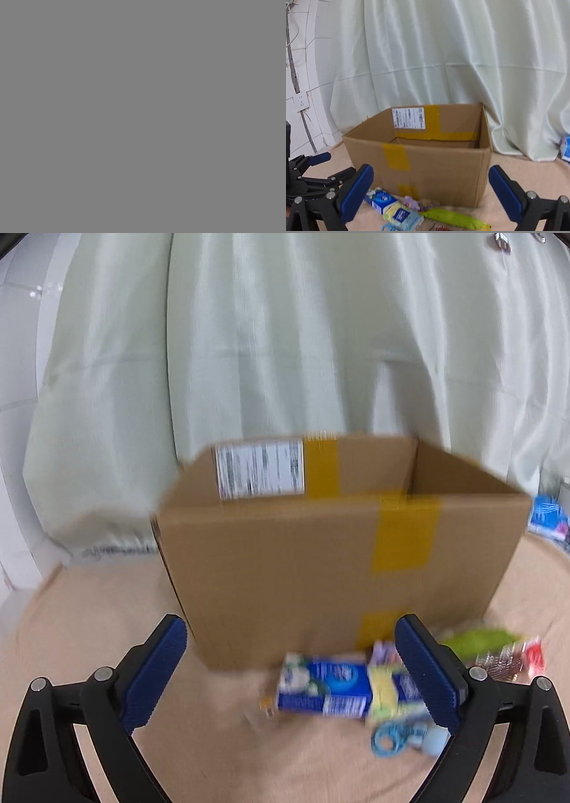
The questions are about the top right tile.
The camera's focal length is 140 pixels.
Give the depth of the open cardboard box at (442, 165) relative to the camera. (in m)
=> 0.215 metres
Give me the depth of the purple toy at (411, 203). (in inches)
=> 10.1 inches
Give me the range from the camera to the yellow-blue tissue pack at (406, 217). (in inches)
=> 8.5 inches
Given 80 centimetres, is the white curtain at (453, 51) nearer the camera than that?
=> Yes
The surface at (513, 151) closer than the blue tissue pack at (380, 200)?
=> No
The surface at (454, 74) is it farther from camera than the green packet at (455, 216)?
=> Yes
